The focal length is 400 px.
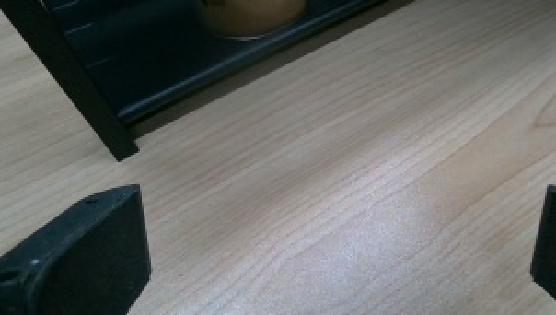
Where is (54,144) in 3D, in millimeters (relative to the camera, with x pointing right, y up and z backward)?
(-80, 4, -147)

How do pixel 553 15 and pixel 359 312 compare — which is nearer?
pixel 359 312

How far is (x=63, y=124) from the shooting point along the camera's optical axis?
0.154 meters

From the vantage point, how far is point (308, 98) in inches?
5.69

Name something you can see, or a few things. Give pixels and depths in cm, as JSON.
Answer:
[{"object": "table", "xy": [387, 185], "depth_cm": 11.3}]

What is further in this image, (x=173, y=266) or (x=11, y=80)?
(x=11, y=80)

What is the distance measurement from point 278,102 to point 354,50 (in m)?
0.040

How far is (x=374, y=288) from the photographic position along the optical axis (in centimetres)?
9.3

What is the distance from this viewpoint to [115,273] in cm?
5.9

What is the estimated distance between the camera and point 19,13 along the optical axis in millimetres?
101

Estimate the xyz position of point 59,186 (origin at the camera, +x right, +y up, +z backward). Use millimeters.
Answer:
(-70, -10, -132)

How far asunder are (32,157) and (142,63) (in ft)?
0.168

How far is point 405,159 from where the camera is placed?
0.388 ft

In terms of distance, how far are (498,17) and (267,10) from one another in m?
0.094

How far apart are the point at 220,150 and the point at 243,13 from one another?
0.055m

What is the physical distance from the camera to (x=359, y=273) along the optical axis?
0.097 metres

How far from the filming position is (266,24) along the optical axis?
0.511 feet

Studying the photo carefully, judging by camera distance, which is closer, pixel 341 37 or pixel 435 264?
pixel 435 264
